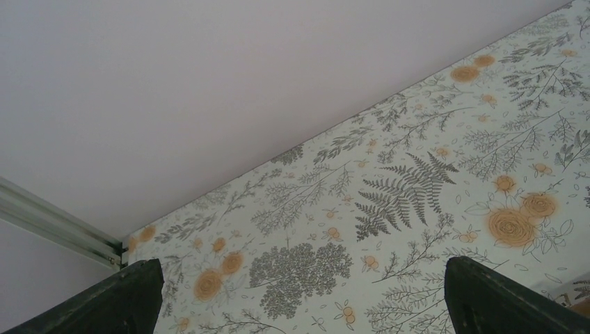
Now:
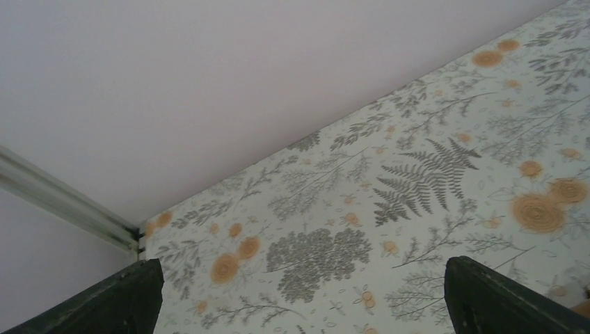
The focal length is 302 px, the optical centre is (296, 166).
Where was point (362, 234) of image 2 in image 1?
[344, 249]
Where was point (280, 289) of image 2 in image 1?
[262, 305]
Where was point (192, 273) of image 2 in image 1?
[175, 289]
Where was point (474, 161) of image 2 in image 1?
[451, 175]
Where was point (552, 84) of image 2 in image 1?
[524, 100]
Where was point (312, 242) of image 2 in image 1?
[294, 257]
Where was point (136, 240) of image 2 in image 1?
[119, 255]
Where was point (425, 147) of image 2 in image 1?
[405, 161]
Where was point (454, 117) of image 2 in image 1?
[433, 132]
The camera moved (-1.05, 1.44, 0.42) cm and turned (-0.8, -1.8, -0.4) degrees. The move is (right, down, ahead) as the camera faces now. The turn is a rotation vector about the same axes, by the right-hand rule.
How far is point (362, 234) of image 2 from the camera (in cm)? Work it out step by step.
Match in image 1: (344, 249)
Lens distortion: small
With the camera's turn undone = (344, 249) rotated by (0.8, 1.8, 0.4) degrees = (353, 245)
Shift in y = 245 − 234 = 11 px
Pixels from centre = 245 − 166 = 79 px
Depth = (focal length × move down − pixels from centre × move ahead) / shift = (302 × 1.44 − 79 × 0.42) / 11 = (434.88 − 33.18) / 11 = 401.7 / 11 = 36.5 cm
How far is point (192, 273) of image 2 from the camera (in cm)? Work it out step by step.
Match in image 1: (175, 289)
Lens distortion: small
With the camera's turn undone = (175, 289) rotated by (0.8, 1.8, 0.4) degrees = (186, 282)
Shift in y = 282 − 273 = 9 px, too small to triangulate
Depth ≈ 40.7 cm
